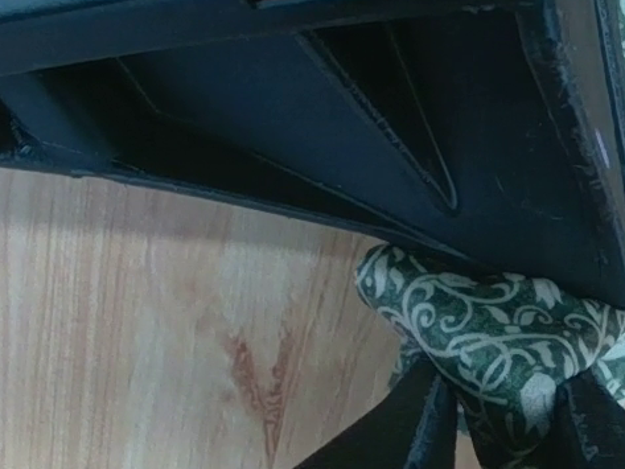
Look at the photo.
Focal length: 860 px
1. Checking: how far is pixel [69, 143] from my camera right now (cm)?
10.9 cm
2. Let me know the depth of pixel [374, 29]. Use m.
0.097 m
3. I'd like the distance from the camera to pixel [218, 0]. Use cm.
7.2 cm
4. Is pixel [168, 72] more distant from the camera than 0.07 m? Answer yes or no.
yes
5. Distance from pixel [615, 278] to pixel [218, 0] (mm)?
79 mm
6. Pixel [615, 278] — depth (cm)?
12.4 cm
